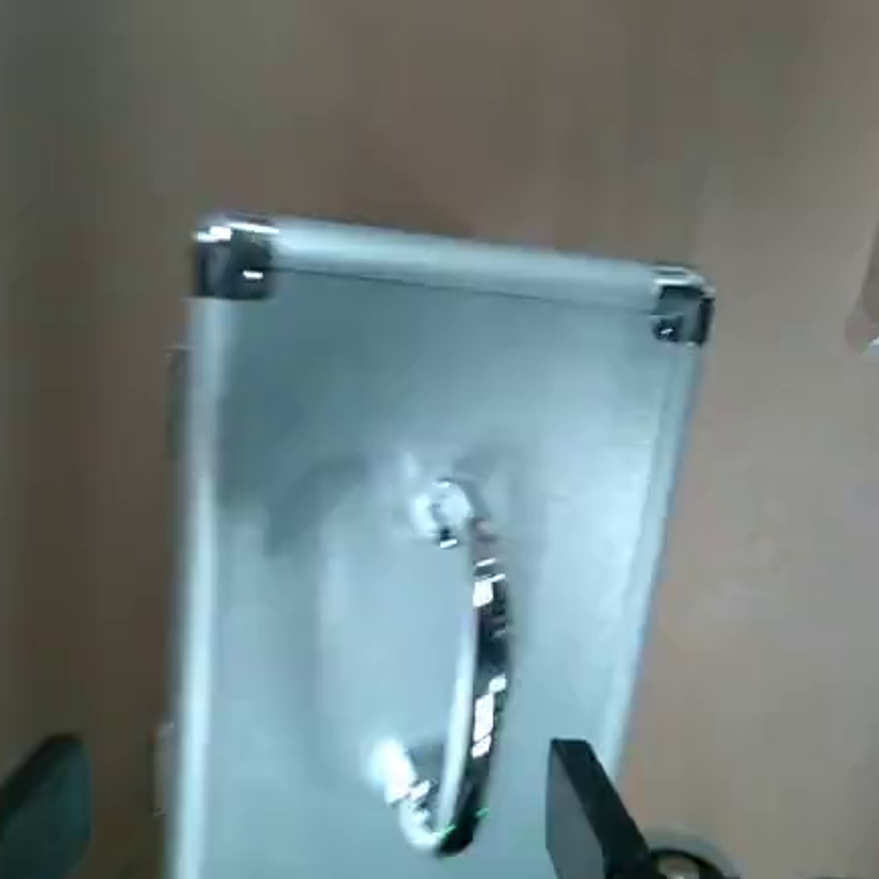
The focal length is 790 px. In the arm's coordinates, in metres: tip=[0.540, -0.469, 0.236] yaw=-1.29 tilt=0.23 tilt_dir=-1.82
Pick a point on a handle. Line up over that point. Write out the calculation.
Handle: pixel (433, 783)
Where the gripper would land: (286, 606)
Error right in the image ≈ 0.043 m
Error up in the image ≈ -0.059 m
Image right, in the arm's axes = (cos(yaw), sin(yaw)) = (cos(-1.29), sin(-1.29)) = (0.277, -0.961)
Image up, in the arm's axes = (-sin(yaw), cos(yaw)) = (0.961, 0.277)
Move = error right * image right + error up * image up = 0.043 * (0.277, -0.961) + (-0.059) * (0.961, 0.277) = (-0.045, -0.058) m
Target = tip + move = (0.540, -0.469) + (-0.045, -0.058) = (0.495, -0.527) m
Length of the move = sqrt((-0.045)^2 + (-0.058)^2) = 0.073 m
Lined up before the move (within 0.02 m)? 0.073 >= 0.02, so no
